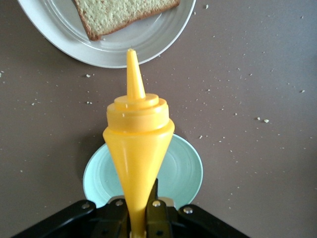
For this image, determine the depth of the yellow squeeze bottle at (137, 148). Report lengths in m. Digits only.
0.107

Tell me the distance from the camera to the point at (59, 119). Report lengths in m. Digits only.
0.279

i need the depth for the point at (240, 71)
Report lengths in m. Digits only.
0.296

Estimate how far from the lens the point at (291, 94) is. Report lengths in m. Digits only.
0.329

I'd like the distance from the camera to the point at (153, 178). Report lengths in m. Digits only.
0.119

Let me know the depth of the point at (56, 72). Report lengths in m. Digits only.
0.255

What's the length of the vector from the point at (211, 32) to the yellow squeeze bottle at (137, 148)? Report lengths in m. Digits only.
0.227

